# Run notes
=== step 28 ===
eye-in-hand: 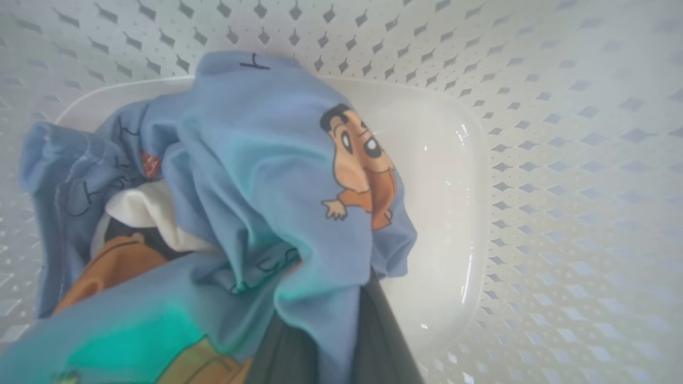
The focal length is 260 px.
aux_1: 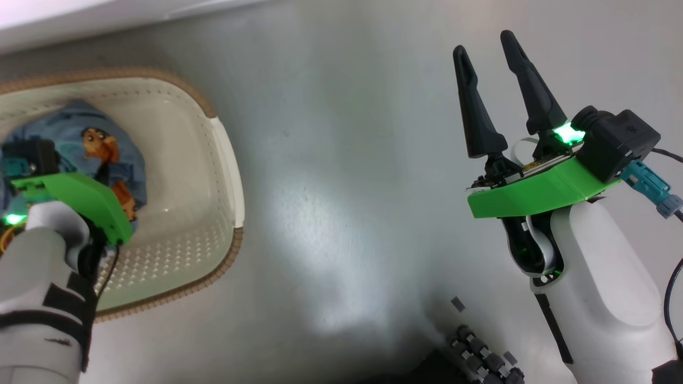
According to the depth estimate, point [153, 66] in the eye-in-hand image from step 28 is 125 mm from the camera.
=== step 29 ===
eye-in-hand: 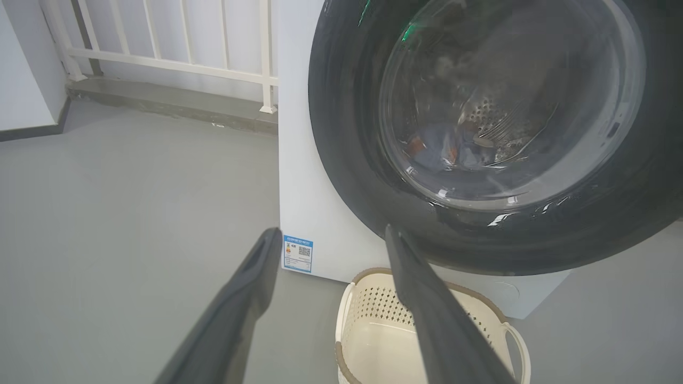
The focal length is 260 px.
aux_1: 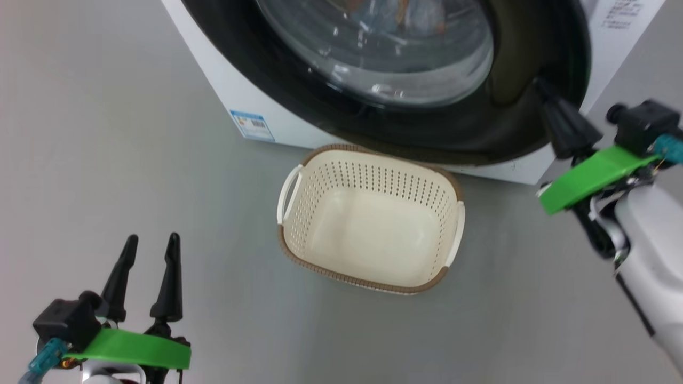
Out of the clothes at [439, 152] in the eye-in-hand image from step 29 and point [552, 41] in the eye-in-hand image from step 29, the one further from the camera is the clothes at [439, 152] in the eye-in-hand image from step 29.
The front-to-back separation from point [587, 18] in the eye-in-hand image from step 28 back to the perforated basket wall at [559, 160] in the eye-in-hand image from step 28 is 37 mm.
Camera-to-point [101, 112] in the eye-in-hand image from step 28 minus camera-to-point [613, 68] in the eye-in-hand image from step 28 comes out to 38 mm.
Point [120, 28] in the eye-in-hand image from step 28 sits 99 mm from the camera.
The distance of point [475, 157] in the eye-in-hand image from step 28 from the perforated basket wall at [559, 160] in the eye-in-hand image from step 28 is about 46 mm.
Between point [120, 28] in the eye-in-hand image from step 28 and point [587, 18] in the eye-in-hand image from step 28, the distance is 180 mm.
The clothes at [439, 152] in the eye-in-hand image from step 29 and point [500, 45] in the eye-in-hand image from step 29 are 179 mm apart.
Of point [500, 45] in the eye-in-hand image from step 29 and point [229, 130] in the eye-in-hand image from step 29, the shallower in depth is point [500, 45] in the eye-in-hand image from step 29.
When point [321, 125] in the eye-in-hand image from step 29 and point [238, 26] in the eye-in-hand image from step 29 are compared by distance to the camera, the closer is point [321, 125] in the eye-in-hand image from step 29.
